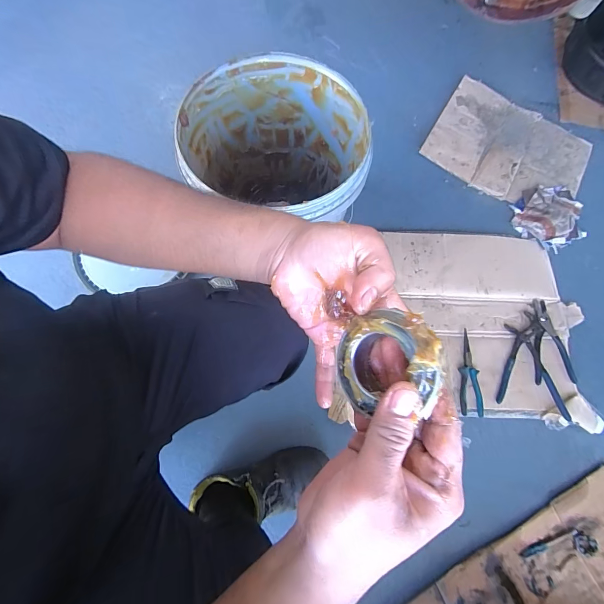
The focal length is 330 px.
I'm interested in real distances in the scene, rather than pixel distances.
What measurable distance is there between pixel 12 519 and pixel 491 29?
1736mm

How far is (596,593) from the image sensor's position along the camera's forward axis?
0.680m

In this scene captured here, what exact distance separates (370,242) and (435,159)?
90.9cm

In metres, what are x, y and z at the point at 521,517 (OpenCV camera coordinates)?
(0.466, 0.457, 0.701)

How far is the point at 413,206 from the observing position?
0.918 meters

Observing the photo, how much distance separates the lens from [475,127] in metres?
1.024

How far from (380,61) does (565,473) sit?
129.8 cm

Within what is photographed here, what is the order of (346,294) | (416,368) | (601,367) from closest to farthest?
(416,368), (346,294), (601,367)

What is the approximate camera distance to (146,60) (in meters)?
1.012

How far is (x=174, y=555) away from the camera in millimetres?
317

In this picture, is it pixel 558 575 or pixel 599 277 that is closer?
pixel 558 575

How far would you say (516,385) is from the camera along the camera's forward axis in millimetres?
785

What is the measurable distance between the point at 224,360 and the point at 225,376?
0.023 metres

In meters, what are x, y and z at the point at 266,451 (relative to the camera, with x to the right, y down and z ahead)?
(-0.076, 0.322, 0.712)

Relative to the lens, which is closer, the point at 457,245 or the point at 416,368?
the point at 416,368

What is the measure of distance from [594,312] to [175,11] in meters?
1.637

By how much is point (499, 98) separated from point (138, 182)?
122.9cm

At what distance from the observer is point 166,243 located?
0.930ft

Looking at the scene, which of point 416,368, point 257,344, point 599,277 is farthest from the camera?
point 599,277

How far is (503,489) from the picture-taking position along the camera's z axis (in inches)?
28.64

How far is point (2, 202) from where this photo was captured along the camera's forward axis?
218 mm

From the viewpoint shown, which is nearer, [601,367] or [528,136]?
[601,367]

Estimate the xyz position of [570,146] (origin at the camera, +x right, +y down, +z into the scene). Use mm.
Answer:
(845, -489, 1037)
